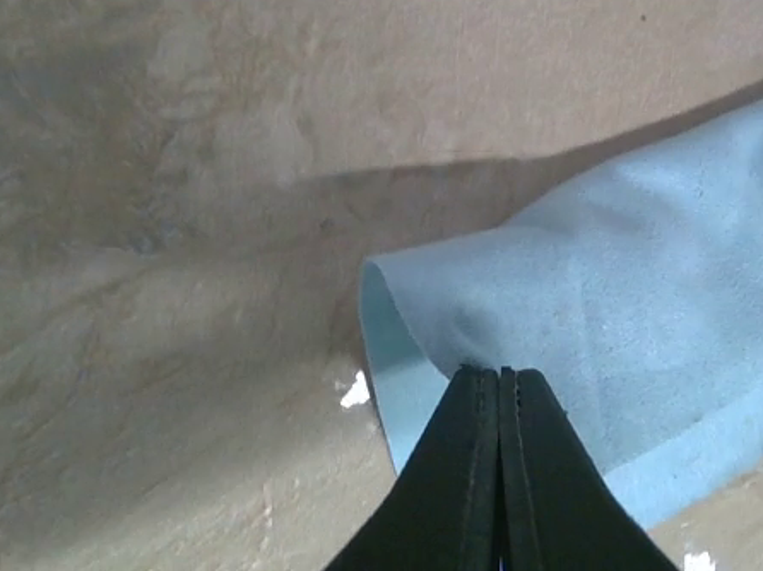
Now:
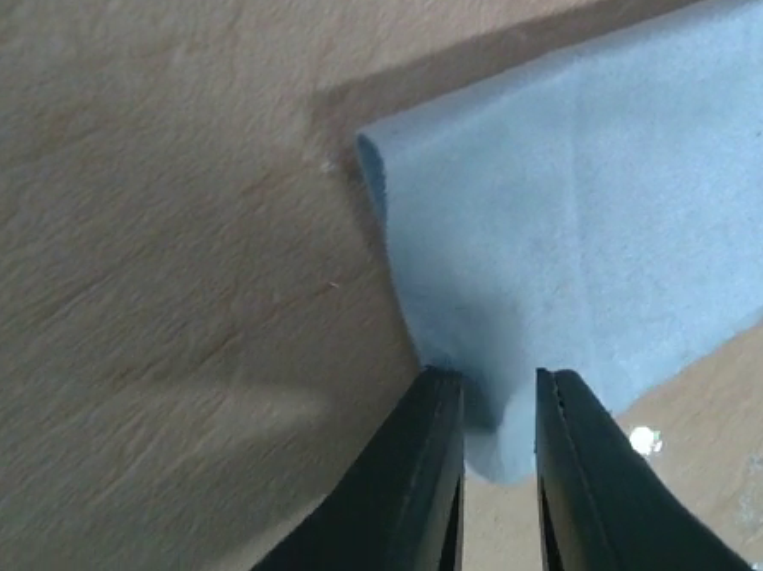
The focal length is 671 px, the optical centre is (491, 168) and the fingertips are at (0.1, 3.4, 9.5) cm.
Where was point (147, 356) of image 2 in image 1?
[201, 529]
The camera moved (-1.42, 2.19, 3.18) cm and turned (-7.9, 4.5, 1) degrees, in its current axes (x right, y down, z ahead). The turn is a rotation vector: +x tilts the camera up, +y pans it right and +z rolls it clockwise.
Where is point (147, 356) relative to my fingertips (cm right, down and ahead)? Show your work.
Same point in image 1: (201, 529)
Lens distortion: small
Without the rotation = (201, 529) rotated by (7.9, -4.5, -1) degrees = (162, 433)
Disparity in y = 433 - 356 = 77 px
Pixels from centre = 433 - 168 = 265 px
Depth = (focal length * move down - pixels from centre * move ahead) / disparity = (671 * 2.19 - 265 * 3.18) / 77 = (1469.49 - 842.7) / 77 = 626.79 / 77 = 8.1 cm
Right of the camera = (x - centre x) * depth / focal length = (147 - 491) * 8.1 / 671 = -4.2 cm
Down from the camera = (y - centre y) * depth / focal length = (356 - 168) * 8.1 / 671 = 2.3 cm
From the fingertips = (right, down, depth) - fingertips = (-4.2, 2.3, 8.1) - (0.1, 3.4, 9.5) = (-4.3, -1.1, -1.4) cm
Between the fingers? maybe
